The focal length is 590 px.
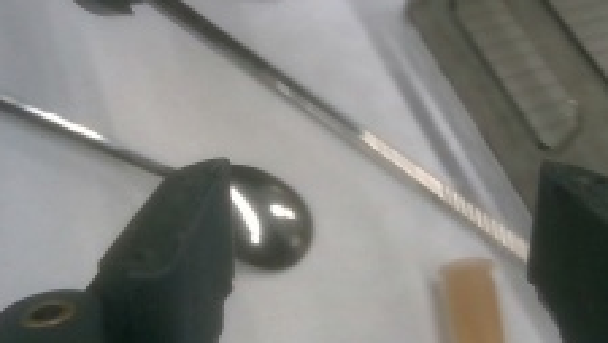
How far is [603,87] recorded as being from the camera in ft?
0.598

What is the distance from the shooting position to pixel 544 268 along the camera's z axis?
9.3 centimetres

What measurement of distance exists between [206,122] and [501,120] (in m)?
0.123

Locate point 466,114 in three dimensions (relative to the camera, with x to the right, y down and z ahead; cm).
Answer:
(7.4, -2.6, 26.5)

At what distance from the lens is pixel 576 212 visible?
0.083 meters

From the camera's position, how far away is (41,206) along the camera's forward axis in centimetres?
22.2

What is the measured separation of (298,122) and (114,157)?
76mm

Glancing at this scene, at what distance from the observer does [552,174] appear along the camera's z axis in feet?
0.297

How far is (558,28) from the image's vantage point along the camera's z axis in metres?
0.193

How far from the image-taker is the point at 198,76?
0.260m

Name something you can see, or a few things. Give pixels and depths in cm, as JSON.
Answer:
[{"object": "metal spoon", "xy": [266, 217], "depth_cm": 22.3}]

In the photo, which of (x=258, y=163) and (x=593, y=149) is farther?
(x=258, y=163)

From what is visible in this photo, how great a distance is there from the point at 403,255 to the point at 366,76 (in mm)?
88

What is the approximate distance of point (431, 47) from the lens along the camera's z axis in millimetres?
278

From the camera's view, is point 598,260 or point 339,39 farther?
point 339,39

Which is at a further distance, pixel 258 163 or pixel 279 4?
pixel 279 4

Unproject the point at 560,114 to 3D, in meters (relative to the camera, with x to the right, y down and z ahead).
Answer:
(0.092, -0.020, 0.206)

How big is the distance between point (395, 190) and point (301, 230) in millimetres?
45
